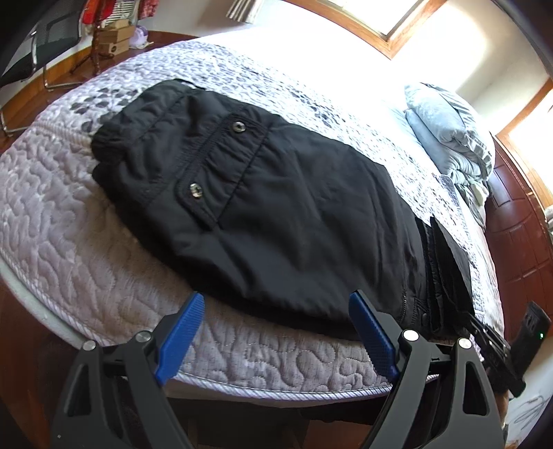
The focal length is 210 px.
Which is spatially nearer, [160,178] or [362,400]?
[160,178]

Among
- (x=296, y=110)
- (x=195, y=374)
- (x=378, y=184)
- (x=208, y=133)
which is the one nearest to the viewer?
(x=195, y=374)

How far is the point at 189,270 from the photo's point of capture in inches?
5.30

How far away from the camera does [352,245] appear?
17.8cm

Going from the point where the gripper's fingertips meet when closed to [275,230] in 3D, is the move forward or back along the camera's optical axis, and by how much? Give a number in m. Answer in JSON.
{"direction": "forward", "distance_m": 0.026}

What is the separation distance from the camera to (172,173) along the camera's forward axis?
0.410 feet

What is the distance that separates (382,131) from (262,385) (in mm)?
786

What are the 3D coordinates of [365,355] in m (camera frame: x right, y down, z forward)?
(0.091, 0.124, 0.177)

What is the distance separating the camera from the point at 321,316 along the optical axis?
146mm

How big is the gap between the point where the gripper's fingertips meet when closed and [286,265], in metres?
0.026

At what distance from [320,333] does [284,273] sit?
2.60 inches

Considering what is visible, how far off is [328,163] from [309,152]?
0.88 inches

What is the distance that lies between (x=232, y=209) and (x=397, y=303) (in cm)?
17.6

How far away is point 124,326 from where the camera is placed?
104 millimetres

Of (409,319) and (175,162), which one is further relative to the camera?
(409,319)

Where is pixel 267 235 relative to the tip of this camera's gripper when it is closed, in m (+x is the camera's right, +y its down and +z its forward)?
(-0.006, -0.034, 0.023)

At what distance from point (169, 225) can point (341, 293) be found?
13.6cm

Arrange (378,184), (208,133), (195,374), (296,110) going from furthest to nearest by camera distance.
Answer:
(296,110) → (378,184) → (208,133) → (195,374)

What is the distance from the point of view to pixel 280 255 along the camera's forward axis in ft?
0.502

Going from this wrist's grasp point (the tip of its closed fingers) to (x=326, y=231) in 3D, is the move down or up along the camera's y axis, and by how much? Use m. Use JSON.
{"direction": "up", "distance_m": 0.038}

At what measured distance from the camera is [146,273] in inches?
4.99

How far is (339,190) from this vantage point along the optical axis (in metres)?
0.194

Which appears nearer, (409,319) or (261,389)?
(261,389)

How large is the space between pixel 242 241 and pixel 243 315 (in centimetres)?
5.5

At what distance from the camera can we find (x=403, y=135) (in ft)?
2.565

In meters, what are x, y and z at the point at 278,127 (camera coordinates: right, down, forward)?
(0.002, -0.106, 0.191)

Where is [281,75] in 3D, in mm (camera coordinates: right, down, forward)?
(15, -425, 449)
